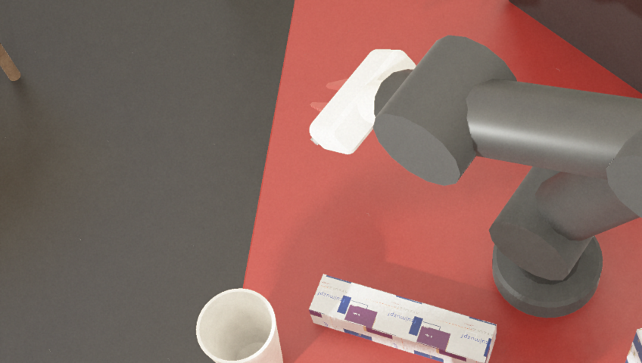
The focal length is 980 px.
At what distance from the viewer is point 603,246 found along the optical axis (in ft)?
3.450

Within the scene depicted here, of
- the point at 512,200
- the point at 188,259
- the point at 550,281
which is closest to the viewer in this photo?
the point at 512,200

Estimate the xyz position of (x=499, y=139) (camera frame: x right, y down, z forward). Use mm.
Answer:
(140, -33, 769)

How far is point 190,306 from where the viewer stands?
187.0cm

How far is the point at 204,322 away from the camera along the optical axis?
95.9 centimetres

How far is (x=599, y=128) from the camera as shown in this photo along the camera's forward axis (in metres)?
0.730

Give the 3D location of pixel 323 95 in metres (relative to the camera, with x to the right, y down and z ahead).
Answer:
(0.003, -0.106, 1.206)

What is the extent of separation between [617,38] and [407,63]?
0.962 feet

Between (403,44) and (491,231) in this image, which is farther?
(403,44)

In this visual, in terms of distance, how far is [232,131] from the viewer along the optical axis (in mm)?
2067

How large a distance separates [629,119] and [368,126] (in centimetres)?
28.2

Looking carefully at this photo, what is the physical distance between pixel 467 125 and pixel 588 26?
1.377ft

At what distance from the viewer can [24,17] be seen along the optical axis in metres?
2.321

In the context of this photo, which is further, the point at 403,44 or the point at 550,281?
the point at 403,44

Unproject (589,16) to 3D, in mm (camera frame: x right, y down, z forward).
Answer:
(305, -188, 1109)

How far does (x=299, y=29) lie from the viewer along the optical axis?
4.154 ft

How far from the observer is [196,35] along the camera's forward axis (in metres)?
2.218

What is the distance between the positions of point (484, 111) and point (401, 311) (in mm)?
306

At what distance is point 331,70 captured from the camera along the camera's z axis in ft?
4.017

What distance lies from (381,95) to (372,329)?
10.59 inches

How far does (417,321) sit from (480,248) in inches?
4.95

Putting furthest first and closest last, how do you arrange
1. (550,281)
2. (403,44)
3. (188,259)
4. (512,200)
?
(188,259) > (403,44) > (550,281) > (512,200)

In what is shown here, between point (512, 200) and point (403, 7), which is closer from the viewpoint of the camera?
point (512, 200)
